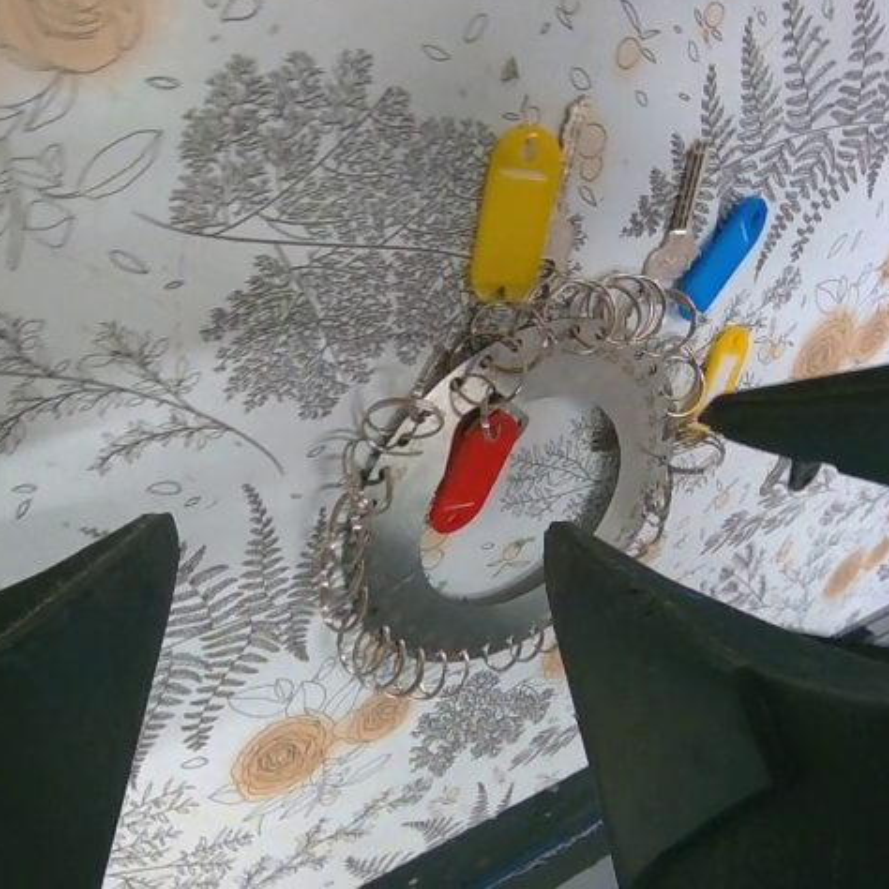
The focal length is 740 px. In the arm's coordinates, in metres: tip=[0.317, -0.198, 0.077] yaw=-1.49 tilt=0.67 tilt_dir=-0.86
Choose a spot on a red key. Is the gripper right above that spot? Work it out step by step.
Red key: pixel (475, 469)
Going straight down, the gripper lands at: (239, 422)
Gap right in the image ≈ 0.075 m
Gap up in the image ≈ -0.033 m
Image right, in the arm's axes = (cos(yaw), sin(yaw)) = (cos(-1.49), sin(-1.49)) = (0.081, -0.997)
Image up, in the arm's axes = (-sin(yaw), cos(yaw)) = (0.997, 0.081)
Move = gap right · image right + gap up · image up = 0.075 · (0.081, -0.997) + (-0.033) · (0.997, 0.081) = (-0.027, -0.077) m
Goal = tip + move = (0.317, -0.198) + (-0.027, -0.077) = (0.290, -0.275) m
Distance to move = √((-0.027)² + (-0.077)²) = 0.082 m
Lined up (within 0.02 m)? 0.082 ≥ 0.02, so no
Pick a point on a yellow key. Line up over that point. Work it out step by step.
Yellow key: pixel (514, 184)
Going straight down, the gripper lands at: (239, 422)
Gap right in the image ≈ 0.082 m
Gap up in the image ≈ 0.054 m
Image right, in the arm's axes = (cos(yaw), sin(yaw)) = (cos(-1.49), sin(-1.49)) = (0.081, -0.997)
Image up, in the arm's axes = (-sin(yaw), cos(yaw)) = (0.997, 0.081)
Move = gap right · image right + gap up · image up = 0.082 · (0.081, -0.997) + 0.054 · (0.997, 0.081) = (0.060, -0.077) m
Goal = tip + move = (0.317, -0.198) + (0.060, -0.077) = (0.377, -0.275) m
Distance to move = √(0.060² + (-0.077)²) = 0.098 m
Already lined up (within 0.02 m)? 0.098 ≥ 0.02, so no
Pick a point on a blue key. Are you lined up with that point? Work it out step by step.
Blue key: pixel (719, 252)
Going straight down, the gripper lands at: (239, 422)
Gap right in the image ≈ 0.176 m
Gap up in the image ≈ 0.024 m
Image right, in the arm's axes = (cos(yaw), sin(yaw)) = (cos(-1.49), sin(-1.49)) = (0.081, -0.997)
Image up, in the arm's axes = (-sin(yaw), cos(yaw)) = (0.997, 0.081)
Move = gap right · image right + gap up · image up = 0.176 · (0.081, -0.997) + 0.024 · (0.997, 0.081) = (0.038, -0.174) m
Goal = tip + move = (0.317, -0.198) + (0.038, -0.174) = (0.355, -0.372) m
Distance to move = √(0.038² + (-0.174)²) = 0.178 m
Lined up (within 0.02 m)? 0.178 ≥ 0.02, so no
